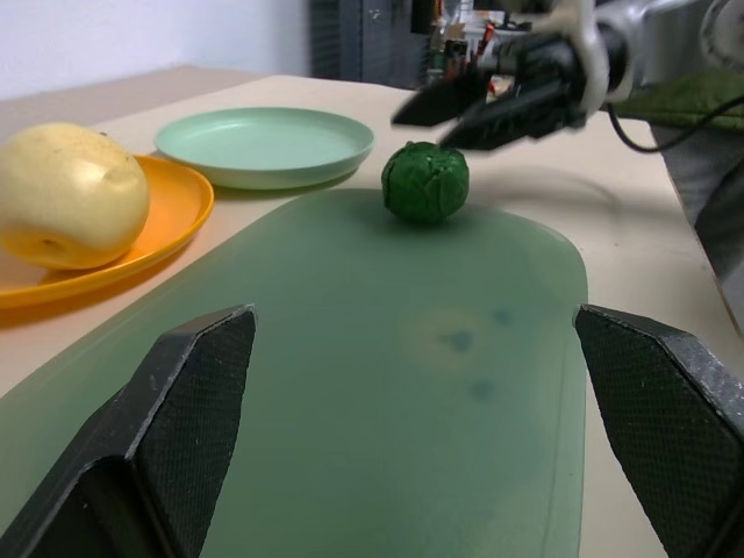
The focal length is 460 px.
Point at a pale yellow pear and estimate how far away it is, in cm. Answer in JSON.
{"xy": [73, 191], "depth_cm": 21.4}
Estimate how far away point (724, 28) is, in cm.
27.3
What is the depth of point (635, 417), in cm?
7.8
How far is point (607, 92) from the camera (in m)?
0.296
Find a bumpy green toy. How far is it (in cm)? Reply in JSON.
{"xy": [424, 177], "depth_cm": 27.7}
